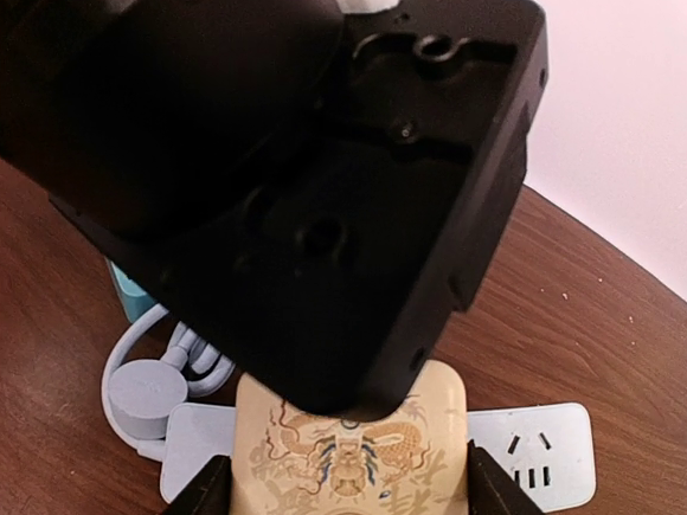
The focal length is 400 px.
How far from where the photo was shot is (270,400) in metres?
0.086

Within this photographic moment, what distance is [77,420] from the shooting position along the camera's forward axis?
16.3 centimetres

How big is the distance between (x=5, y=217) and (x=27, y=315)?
0.089 meters

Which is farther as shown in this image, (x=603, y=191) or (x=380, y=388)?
(x=603, y=191)

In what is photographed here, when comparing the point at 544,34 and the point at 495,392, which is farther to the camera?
the point at 495,392

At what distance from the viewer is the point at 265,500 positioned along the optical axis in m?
0.076

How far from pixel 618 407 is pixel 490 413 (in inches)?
9.88

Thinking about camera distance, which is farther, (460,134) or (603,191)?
(603,191)

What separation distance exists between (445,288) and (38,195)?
309mm

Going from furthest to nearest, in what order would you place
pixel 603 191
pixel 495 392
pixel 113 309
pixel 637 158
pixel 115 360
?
pixel 603 191, pixel 637 158, pixel 495 392, pixel 113 309, pixel 115 360

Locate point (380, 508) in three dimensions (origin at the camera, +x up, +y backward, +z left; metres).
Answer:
(-0.054, -0.075, -0.008)

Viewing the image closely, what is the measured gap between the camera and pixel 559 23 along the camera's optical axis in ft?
1.158

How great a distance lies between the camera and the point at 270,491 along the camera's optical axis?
7.7cm

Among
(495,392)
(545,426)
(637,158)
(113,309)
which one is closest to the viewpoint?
(545,426)

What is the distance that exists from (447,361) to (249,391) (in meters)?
0.201

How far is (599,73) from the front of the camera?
368 mm

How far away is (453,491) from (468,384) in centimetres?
19.1

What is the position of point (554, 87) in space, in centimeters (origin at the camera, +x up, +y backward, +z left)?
(20.2, -40.1, -25.0)

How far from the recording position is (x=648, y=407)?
296 millimetres

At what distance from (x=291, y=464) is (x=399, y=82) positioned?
7.7 cm

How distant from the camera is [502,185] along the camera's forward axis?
47 mm

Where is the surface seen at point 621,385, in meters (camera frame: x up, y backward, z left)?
(-0.119, -0.303, -0.262)

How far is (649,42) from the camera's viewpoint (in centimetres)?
31.8
